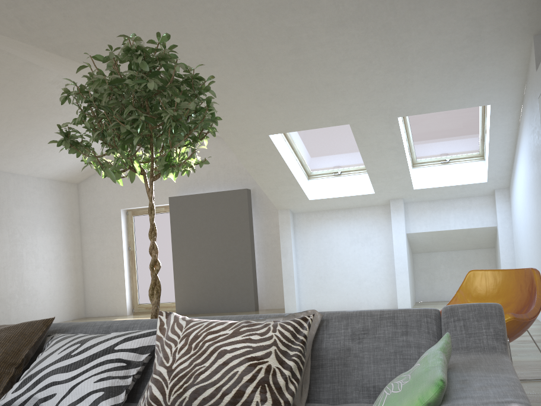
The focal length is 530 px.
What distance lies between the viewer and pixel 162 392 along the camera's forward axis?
157 centimetres

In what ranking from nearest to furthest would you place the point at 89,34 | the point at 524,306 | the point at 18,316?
the point at 524,306, the point at 89,34, the point at 18,316

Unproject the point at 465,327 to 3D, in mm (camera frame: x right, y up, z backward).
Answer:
(645, -409, -1669)

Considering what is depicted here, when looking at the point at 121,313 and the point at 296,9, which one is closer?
the point at 296,9

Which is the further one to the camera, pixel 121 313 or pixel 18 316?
pixel 121 313

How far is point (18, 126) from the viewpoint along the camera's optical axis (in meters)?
8.57

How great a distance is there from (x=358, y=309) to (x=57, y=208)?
6284mm

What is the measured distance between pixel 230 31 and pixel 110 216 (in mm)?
6736

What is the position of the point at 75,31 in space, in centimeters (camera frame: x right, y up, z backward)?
(-189, 166, -547)

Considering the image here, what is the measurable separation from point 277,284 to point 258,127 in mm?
3905

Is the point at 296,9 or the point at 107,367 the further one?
the point at 296,9

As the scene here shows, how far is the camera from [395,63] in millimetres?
5455

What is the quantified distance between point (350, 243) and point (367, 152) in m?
1.99

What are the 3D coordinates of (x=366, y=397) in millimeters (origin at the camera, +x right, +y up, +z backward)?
(314, -635, -1662)

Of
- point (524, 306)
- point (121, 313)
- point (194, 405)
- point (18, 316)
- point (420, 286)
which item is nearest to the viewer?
point (194, 405)

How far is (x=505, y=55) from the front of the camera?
522 cm

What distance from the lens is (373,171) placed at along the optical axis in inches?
292

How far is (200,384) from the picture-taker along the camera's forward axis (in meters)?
1.52

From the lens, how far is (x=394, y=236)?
8.06m

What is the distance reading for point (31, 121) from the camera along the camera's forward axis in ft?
28.1

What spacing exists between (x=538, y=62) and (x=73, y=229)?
9179mm

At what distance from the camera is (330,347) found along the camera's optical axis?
5.88ft

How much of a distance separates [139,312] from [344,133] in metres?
6.06
